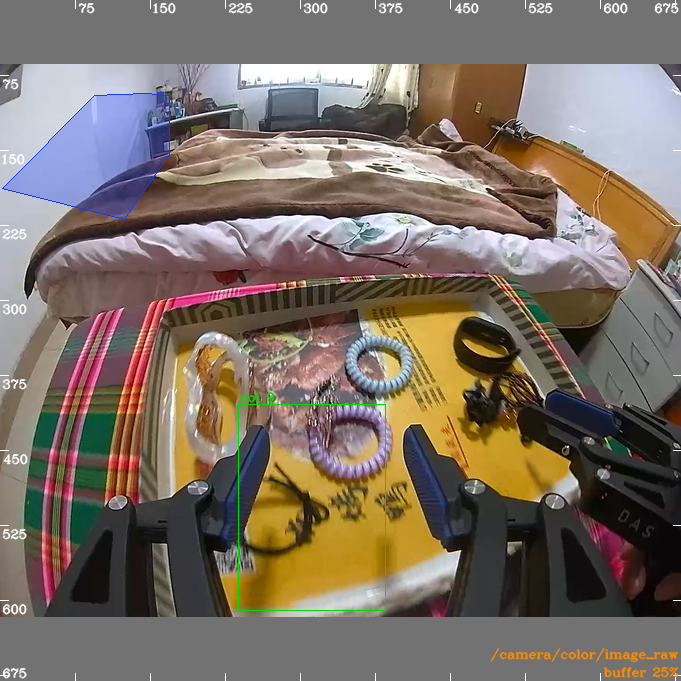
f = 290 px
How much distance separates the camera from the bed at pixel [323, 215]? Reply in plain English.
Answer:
Close to 54.7 centimetres.
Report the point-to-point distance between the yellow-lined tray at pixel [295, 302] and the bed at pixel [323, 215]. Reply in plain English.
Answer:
Roughly 37.7 centimetres in a straight line.
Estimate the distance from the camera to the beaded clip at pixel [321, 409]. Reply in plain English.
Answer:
I'd estimate 19.2 centimetres.
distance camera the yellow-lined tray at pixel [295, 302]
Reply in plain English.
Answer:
Approximately 24.2 centimetres.
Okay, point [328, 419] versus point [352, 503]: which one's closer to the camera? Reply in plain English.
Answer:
Point [352, 503] is closer to the camera.
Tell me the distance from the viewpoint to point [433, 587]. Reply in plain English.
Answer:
Approximately 11.6 centimetres.
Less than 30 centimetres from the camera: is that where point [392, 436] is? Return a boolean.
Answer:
true
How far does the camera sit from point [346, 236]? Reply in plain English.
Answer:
I'd estimate 50.4 centimetres.
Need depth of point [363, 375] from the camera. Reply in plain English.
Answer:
20.7 centimetres from the camera.
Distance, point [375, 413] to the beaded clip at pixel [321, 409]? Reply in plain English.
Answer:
Estimated: 3.6 centimetres.
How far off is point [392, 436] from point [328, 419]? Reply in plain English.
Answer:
Somewhere around 4.3 centimetres.
